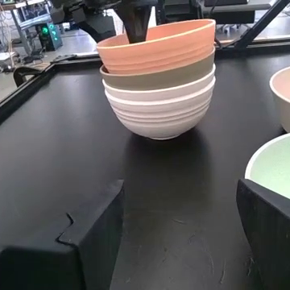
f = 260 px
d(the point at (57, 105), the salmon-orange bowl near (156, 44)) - 34 centimetres
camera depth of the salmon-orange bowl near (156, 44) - 26 centimetres
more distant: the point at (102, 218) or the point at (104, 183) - the point at (104, 183)
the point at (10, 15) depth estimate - 457 centimetres
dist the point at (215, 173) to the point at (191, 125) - 7 centimetres
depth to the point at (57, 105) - 54 centimetres
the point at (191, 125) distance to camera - 33 centimetres
